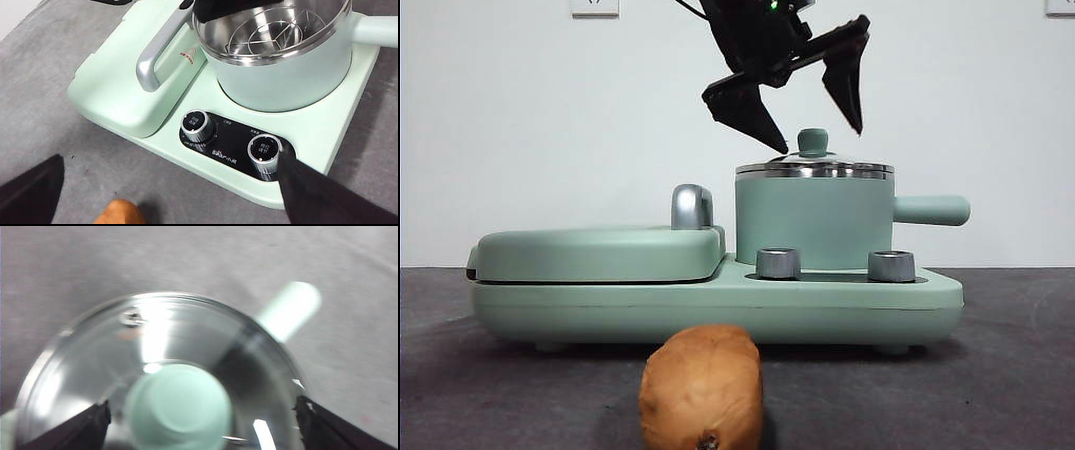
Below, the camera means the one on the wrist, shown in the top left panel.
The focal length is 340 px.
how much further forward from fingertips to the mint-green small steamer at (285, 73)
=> 193 millimetres
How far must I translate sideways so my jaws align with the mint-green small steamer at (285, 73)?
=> 106 millimetres to the right
